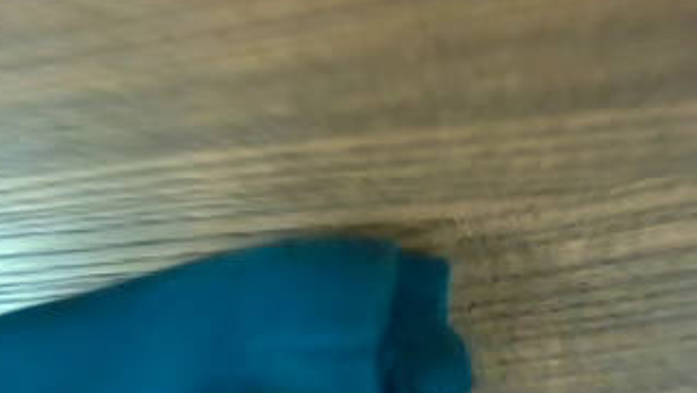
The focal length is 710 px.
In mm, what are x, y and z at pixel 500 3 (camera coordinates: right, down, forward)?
(27, -35, 129)

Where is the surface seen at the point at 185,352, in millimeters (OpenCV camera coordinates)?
(-30, 29, 129)

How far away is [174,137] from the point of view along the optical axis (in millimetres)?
134

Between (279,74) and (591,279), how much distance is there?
67mm

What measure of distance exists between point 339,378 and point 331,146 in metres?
0.042

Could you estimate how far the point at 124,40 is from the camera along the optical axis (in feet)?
0.449

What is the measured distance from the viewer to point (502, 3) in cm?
12.9

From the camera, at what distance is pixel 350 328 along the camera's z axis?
0.123m

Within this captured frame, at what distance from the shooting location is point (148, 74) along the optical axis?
136mm

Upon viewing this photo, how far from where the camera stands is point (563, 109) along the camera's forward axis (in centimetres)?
12.6

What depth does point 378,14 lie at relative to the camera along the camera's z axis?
0.131 meters

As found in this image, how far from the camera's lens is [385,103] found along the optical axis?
13.0 centimetres

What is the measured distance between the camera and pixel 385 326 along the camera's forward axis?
12.4 centimetres

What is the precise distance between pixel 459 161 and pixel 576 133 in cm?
2.1

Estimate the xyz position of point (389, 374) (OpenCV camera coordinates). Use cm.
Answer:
(0.7, 3.1, 12.3)

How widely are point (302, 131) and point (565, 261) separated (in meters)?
0.053

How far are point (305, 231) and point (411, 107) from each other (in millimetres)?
30

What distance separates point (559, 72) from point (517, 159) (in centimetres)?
1.7
